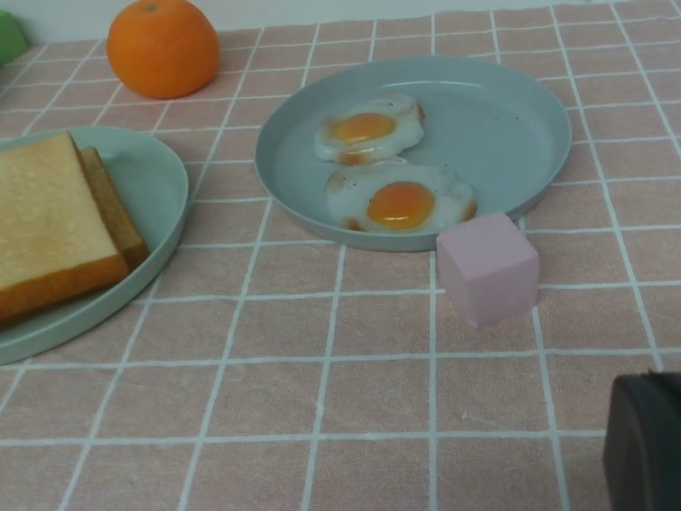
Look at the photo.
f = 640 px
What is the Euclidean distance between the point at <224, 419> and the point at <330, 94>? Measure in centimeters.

24.7 cm

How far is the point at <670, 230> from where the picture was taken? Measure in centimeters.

31.7 cm

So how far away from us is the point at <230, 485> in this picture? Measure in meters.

0.254 m

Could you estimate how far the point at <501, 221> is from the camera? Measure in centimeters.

28.9 cm

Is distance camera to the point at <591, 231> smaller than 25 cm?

nope

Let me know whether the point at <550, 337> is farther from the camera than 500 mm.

nope

